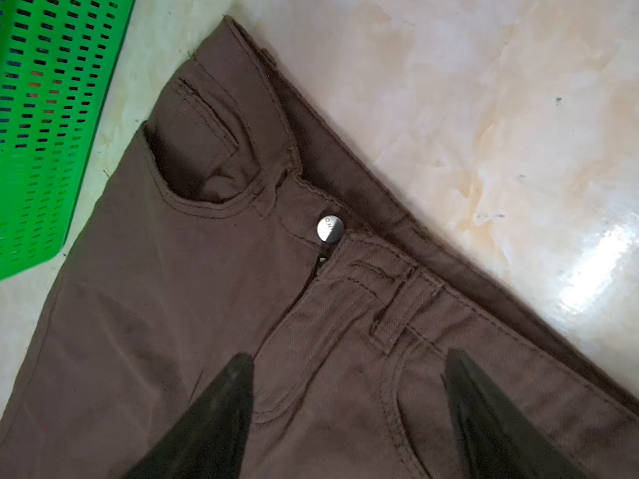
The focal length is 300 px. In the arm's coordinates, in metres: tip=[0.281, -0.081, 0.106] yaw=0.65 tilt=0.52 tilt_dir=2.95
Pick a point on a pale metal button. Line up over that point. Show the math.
Pale metal button: at (331, 225)
Where the gripper would land: (400, 289)
Gap right in the image ≈ -0.042 m
Gap up in the image ≈ 0.034 m
Image right, in the arm's axes = (cos(yaw), sin(yaw)) = (cos(0.65), sin(0.65)) = (0.796, 0.605)
Image up, in the arm's axes = (-sin(yaw), cos(yaw)) = (-0.605, 0.796)
Move = gap right × image right + gap up × image up = -0.042 × (0.796, 0.605) + 0.034 × (-0.605, 0.796) = (-0.054, 0.002) m
Target = tip + move = (0.281, -0.081) + (-0.054, 0.002) = (0.227, -0.079) m
Distance to move = √((-0.054)² + 0.002²) = 0.054 m
Lined up already (within 0.02 m)? 0.054 ≥ 0.02, so no
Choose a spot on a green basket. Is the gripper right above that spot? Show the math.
Green basket: at (39, 2)
Where the gripper would land: (400, 289)
Gap right in the image ≈ -0.204 m
Gap up in the image ≈ 0.154 m
Image right, in the arm's axes = (cos(yaw), sin(yaw)) = (cos(0.65), sin(0.65)) = (0.796, 0.605)
Image up, in the arm's axes = (-sin(yaw), cos(yaw)) = (-0.605, 0.796)
Move = gap right × image right + gap up × image up = -0.204 × (0.796, 0.605) + 0.154 × (-0.605, 0.796) = (-0.256, -0.001) m
Target = tip + move = (0.281, -0.081) + (-0.256, -0.001) = (0.025, -0.082) m
Distance to move = √((-0.256)² + (-0.001)²) = 0.256 m
Lined up (within 0.02 m)? 0.256 ≥ 0.02, so no
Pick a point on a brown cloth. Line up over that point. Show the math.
Brown cloth: at (194, 279)
Where the gripper would land: (400, 289)
Gap right in the image ≈ -0.156 m
Gap up in the image ≈ -0.012 m (as if seen from straight overhead; perspective puts the point's pixel above the landing spot)
Image right, in the arm's axes = (cos(yaw), sin(yaw)) = (cos(0.65), sin(0.65)) = (0.796, 0.605)
Image up, in the arm's axes = (-sin(yaw), cos(yaw)) = (-0.605, 0.796)
Move = gap right × image right + gap up × image up = -0.156 × (0.796, 0.605) + (-0.012) × (-0.605, 0.796) = (-0.117, -0.104) m
Target = tip + move = (0.281, -0.081) + (-0.117, -0.104) = (0.164, -0.185) m
Distance to move = √((-0.117)² + (-0.104)²) = 0.157 m
Lined up already (within 0.02 m)? 0.157 ≥ 0.02, so no
